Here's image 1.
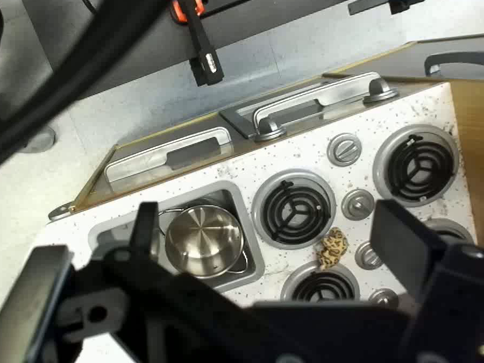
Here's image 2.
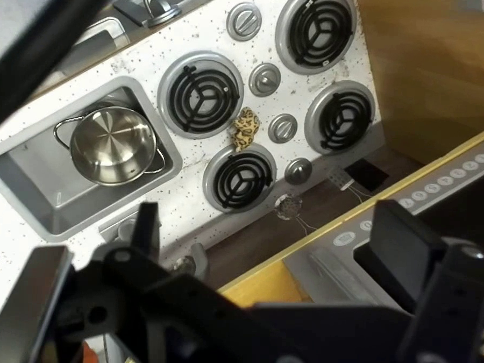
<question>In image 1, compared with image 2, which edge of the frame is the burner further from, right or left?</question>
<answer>left</answer>
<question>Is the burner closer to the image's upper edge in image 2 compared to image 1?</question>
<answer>yes</answer>
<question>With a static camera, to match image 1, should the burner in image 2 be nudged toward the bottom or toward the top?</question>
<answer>toward the bottom</answer>
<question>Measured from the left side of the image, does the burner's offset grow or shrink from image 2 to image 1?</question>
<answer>grow</answer>
